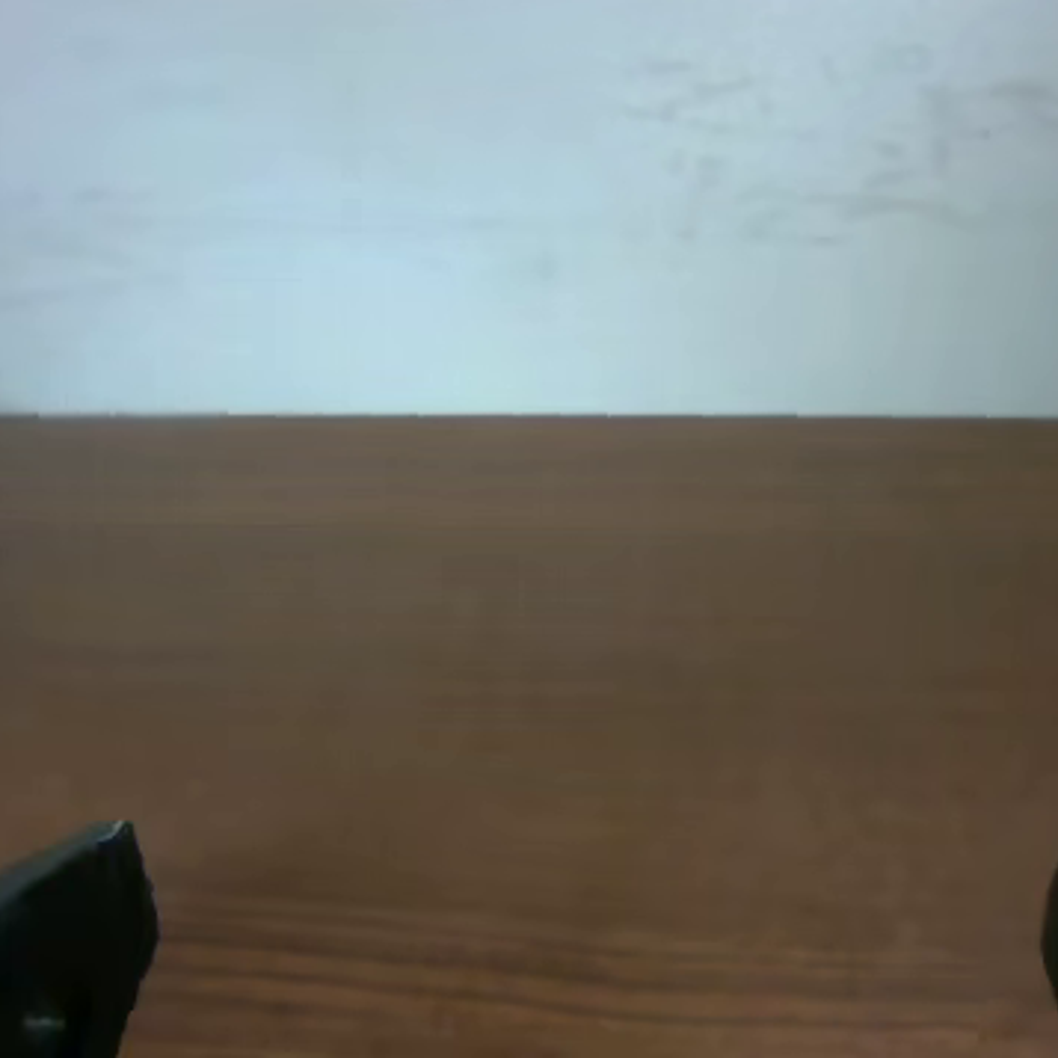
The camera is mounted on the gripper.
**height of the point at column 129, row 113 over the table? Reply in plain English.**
Measured up from the table, the point at column 129, row 113 is at 7.6 inches.

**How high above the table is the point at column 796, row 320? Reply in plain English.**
Relative to the table, the height of the point at column 796, row 320 is 2.4 inches.

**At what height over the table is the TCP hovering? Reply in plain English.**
To bring its tips level with the table, the hand must descend 6.9 inches.

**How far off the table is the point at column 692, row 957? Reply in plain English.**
Relative to the table, the height of the point at column 692, row 957 is 0.0 inches.

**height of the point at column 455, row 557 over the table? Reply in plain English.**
The point at column 455, row 557 is 0.0 inches above the table.

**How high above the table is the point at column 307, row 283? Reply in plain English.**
The point at column 307, row 283 is 3.5 inches above the table.

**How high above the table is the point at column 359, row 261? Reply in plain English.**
Measured up from the table, the point at column 359, row 261 is at 4.0 inches.

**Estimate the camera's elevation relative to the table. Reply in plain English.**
The camera is 9.9 inches above the table.

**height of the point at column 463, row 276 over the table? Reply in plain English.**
The point at column 463, row 276 is 3.6 inches above the table.

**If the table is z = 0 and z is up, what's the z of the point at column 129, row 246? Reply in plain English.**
The point at column 129, row 246 is 4.5 inches above the table.

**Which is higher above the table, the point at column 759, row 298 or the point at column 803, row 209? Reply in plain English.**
Of the point at column 759, row 298 and the point at column 803, row 209, the point at column 803, row 209 is higher.

